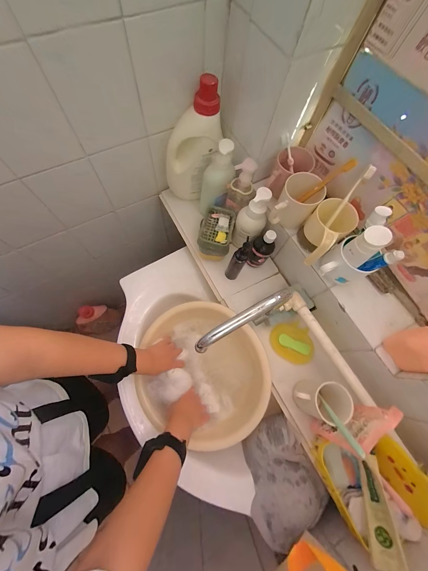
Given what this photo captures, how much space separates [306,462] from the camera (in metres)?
0.53

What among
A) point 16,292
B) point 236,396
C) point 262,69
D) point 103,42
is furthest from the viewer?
point 16,292

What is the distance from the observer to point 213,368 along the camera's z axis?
0.60 m

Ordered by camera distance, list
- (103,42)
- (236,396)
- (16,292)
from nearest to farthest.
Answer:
(103,42)
(236,396)
(16,292)

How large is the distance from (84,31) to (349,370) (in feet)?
2.53

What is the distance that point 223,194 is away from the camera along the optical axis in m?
0.59

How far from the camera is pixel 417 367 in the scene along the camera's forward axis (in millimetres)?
426

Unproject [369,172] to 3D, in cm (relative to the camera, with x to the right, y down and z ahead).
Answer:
(29.1, -21.3, 42.7)

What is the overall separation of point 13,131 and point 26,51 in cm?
14.0

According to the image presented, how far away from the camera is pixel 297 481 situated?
49.3 centimetres

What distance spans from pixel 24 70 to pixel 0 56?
2.9cm

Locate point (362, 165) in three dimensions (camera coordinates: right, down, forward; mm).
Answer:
(288, -234, 441)

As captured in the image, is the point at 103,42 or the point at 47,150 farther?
the point at 47,150

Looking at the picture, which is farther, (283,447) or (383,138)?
(283,447)

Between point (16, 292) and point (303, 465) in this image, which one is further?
point (16, 292)

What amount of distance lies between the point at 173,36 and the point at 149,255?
691mm

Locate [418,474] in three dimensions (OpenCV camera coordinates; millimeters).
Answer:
(360, 334, 416)

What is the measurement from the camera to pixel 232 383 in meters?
0.59

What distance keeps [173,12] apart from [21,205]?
1.643 ft

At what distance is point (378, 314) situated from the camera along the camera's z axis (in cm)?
48.0

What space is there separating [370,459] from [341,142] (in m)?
0.64

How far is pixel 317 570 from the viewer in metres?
0.37

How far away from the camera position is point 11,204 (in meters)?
0.50
